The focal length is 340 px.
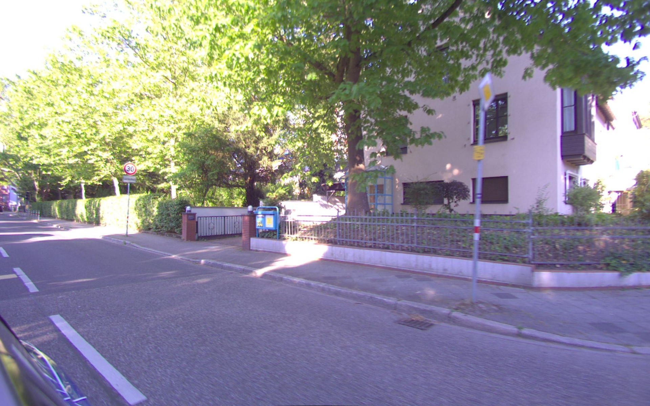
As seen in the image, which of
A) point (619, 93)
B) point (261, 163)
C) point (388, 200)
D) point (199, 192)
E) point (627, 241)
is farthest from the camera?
point (261, 163)

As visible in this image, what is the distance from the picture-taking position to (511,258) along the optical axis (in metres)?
6.13

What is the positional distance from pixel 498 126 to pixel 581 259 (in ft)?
42.2

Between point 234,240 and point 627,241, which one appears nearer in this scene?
point 627,241

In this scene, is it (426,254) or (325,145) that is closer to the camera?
(426,254)

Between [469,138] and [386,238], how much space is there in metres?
7.95

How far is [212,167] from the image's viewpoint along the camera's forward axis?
16.0 m

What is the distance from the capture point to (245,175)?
18.7 metres

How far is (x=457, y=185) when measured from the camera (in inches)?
468

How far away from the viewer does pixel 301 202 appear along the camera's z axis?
19838mm

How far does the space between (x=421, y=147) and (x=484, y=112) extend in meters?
11.2

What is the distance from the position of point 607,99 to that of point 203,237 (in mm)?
14173

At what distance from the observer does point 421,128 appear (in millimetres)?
7967

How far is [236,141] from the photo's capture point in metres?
18.0

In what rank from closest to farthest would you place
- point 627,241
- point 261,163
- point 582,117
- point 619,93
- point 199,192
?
point 619,93 → point 627,241 → point 582,117 → point 199,192 → point 261,163

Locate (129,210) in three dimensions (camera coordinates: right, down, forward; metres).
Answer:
(-10.90, 0.46, 19.30)

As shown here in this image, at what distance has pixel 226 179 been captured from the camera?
61.5ft

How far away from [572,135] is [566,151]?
1.93 feet

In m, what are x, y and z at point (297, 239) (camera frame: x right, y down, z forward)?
(-0.68, 1.09, 10.01)

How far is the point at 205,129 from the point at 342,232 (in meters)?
9.37

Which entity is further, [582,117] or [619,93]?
[582,117]

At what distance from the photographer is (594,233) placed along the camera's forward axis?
23.4 feet

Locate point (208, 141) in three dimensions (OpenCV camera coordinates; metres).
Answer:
(-5.25, -2.75, 15.90)
